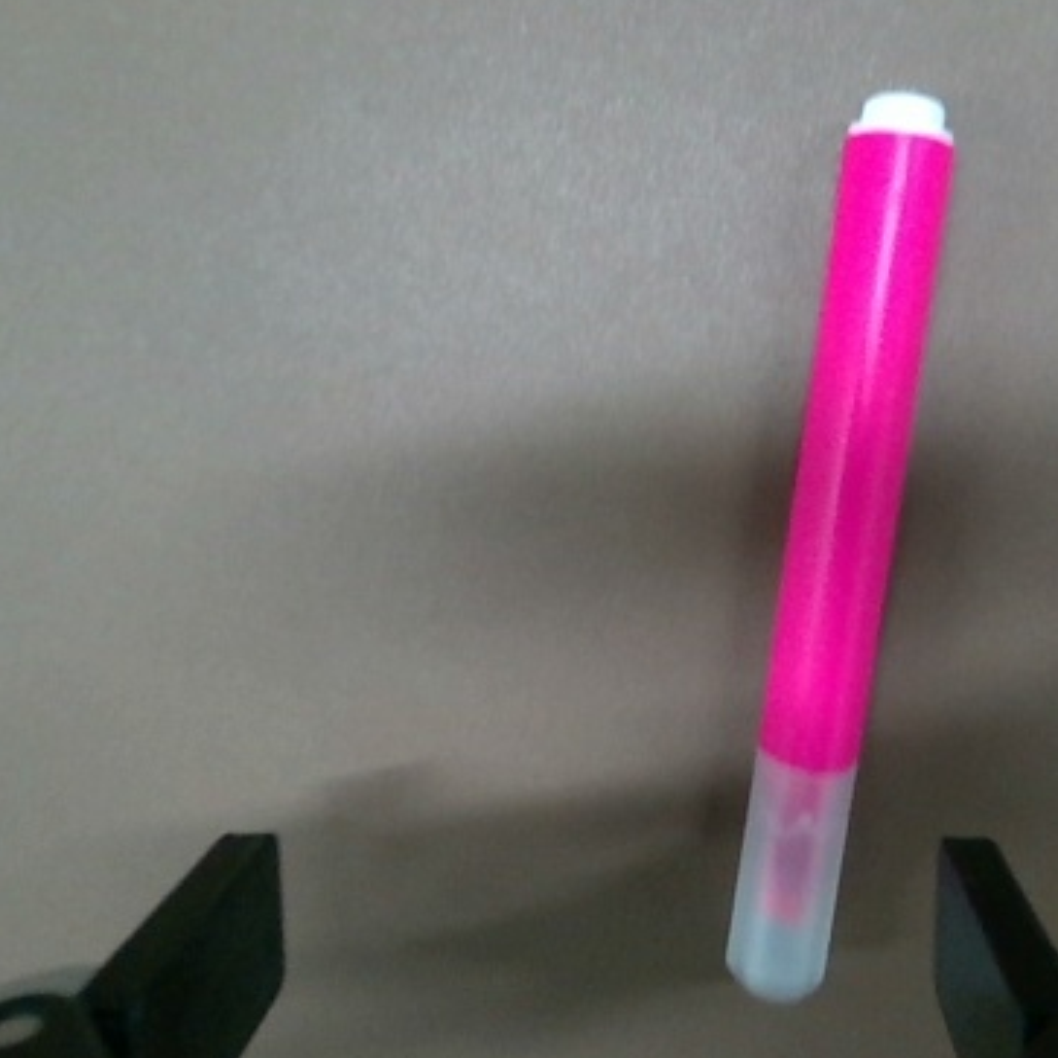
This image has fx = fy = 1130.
Operator: To grasp the pink marker, what opening width is needed (cm)?
Robot: That'd be about 1.4 cm.
Operator: Figure out the length of the pink marker. Report lengths in cm.
Robot: Around 12.9 cm long.
